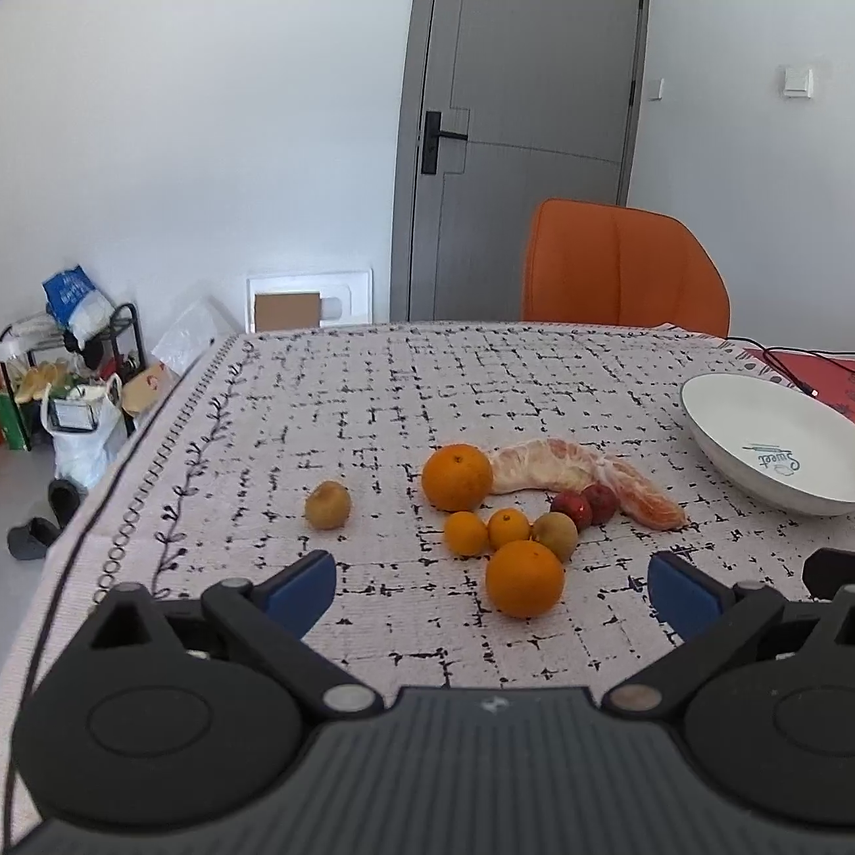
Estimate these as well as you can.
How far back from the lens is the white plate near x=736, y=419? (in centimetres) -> Around 41.4 cm.
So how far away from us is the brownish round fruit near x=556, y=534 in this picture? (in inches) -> I'd say 10.1 in.
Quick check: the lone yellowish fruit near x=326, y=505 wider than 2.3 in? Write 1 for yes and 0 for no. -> 0
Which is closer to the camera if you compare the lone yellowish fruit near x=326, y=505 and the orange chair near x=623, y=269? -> The lone yellowish fruit is nearer.
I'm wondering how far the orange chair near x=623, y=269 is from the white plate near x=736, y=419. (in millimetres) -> They're about 591 mm apart.
